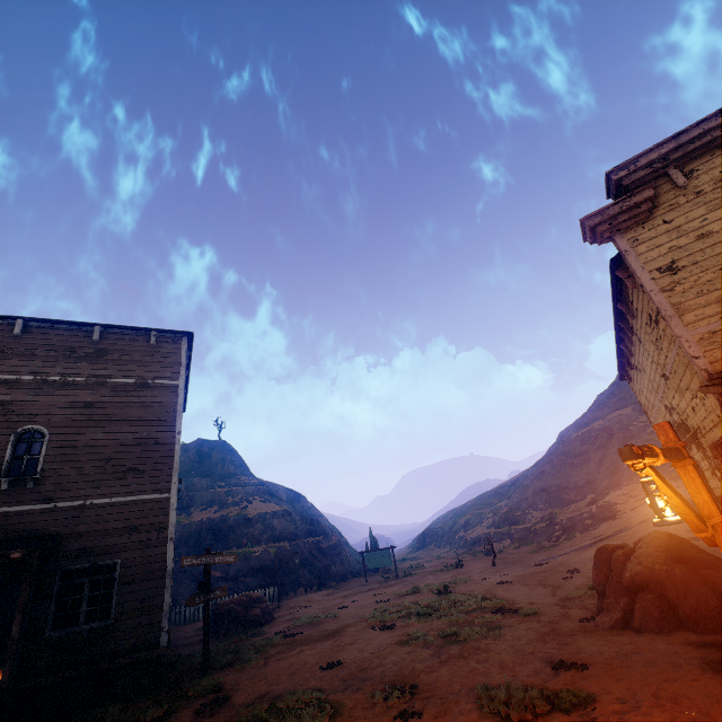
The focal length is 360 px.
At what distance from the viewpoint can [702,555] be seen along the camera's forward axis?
8414mm

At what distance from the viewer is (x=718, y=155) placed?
7.07 metres

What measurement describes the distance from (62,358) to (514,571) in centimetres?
2306

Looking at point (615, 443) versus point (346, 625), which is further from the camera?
point (615, 443)

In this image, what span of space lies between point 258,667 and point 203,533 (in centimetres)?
2546

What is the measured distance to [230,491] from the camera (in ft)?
139

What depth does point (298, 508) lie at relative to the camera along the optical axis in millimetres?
52750

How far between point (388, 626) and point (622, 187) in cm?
1441

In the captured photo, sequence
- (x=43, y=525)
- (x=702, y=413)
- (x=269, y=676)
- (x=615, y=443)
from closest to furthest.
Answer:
(x=702, y=413) → (x=269, y=676) → (x=43, y=525) → (x=615, y=443)

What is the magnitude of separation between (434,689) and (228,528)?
2988 centimetres

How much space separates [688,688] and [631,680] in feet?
2.61

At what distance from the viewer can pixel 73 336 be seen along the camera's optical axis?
12.7m

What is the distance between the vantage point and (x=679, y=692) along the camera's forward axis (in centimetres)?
534

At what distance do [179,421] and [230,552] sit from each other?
20.2 meters

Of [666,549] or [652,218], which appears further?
[666,549]

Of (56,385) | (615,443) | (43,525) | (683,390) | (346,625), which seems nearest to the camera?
(683,390)

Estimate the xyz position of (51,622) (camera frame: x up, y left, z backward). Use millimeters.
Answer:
(-6675, 7915, -9227)

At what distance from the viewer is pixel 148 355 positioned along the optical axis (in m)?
13.4

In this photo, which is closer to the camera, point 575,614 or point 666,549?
point 666,549

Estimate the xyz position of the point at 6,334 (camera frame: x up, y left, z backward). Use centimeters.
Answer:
(87, 1165, -1185)

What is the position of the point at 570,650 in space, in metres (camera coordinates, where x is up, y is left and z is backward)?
(-6.13, -4.43, -7.64)

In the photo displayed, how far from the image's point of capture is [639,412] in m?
39.9

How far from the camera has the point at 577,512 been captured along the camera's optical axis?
101 ft
